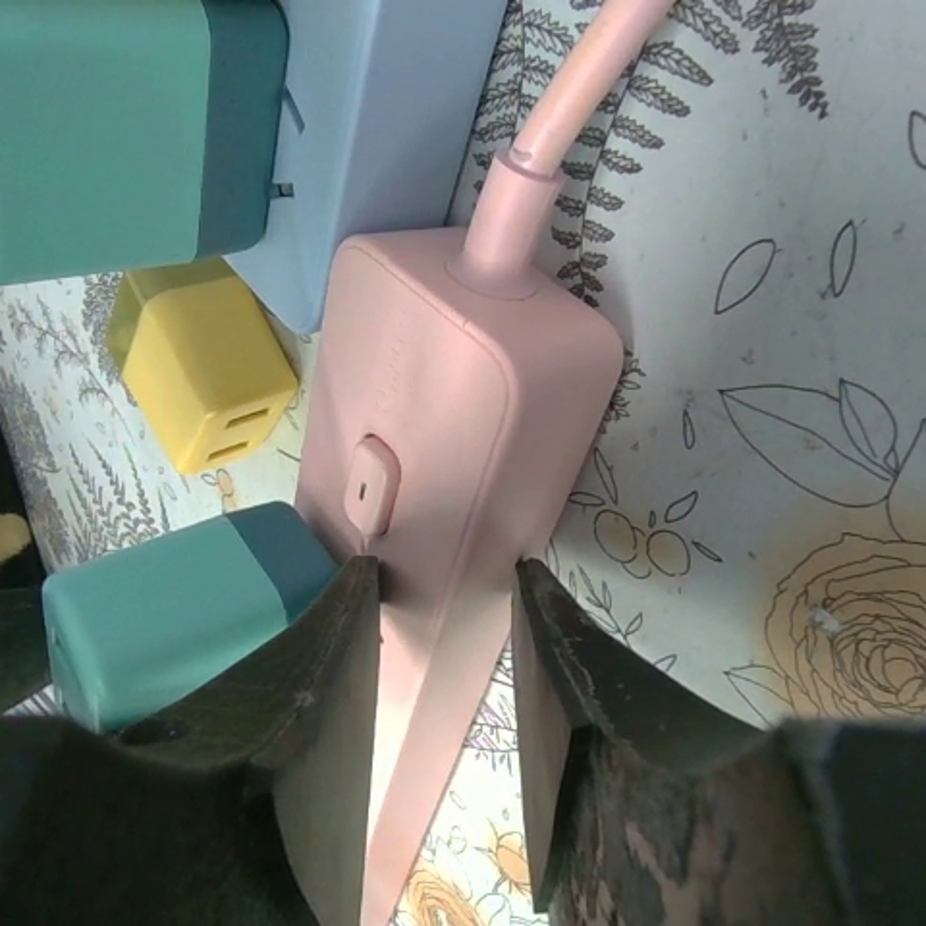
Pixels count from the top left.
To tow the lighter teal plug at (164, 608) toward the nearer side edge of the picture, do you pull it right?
No

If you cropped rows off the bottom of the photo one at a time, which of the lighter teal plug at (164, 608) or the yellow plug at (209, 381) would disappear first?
The lighter teal plug

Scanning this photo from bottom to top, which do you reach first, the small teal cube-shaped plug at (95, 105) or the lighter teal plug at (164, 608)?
The lighter teal plug

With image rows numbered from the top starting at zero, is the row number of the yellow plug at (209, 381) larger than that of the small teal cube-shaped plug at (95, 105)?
Yes

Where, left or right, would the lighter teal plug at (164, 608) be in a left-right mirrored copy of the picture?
Right

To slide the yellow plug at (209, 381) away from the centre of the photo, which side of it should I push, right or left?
Right

